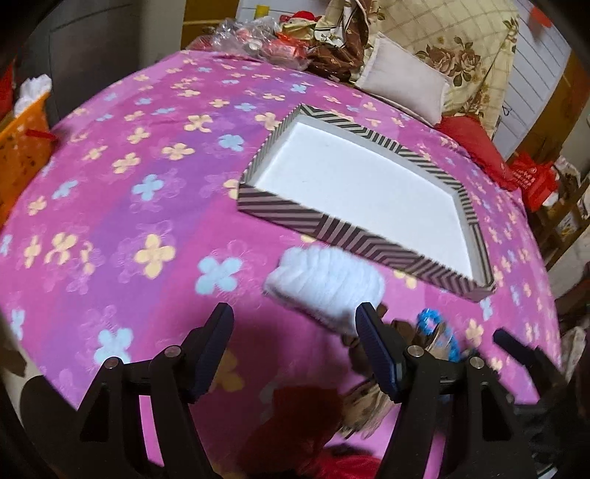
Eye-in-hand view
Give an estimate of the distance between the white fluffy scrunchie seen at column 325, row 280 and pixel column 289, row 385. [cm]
Approximately 8.4 centimetres.

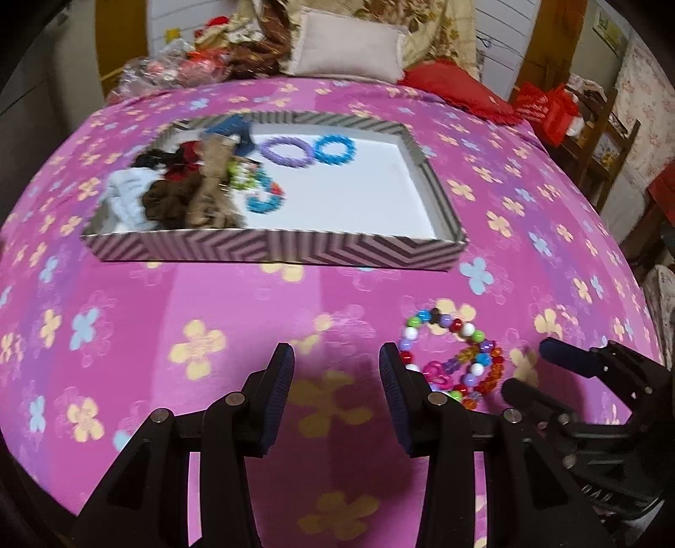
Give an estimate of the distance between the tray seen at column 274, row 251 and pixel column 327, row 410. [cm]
Approximately 11.1 centimetres.

